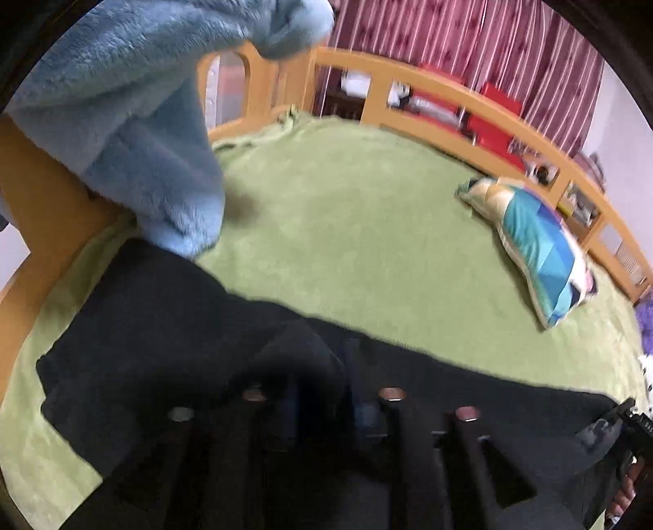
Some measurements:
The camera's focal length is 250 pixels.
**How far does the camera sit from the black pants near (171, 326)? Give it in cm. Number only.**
17.9

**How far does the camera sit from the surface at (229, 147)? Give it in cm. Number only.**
43.0

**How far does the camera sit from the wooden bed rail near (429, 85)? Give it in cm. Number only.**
47.7

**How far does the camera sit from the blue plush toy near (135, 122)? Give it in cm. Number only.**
15.8

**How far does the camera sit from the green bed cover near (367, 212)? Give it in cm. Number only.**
36.7

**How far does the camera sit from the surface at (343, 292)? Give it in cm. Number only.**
26.1

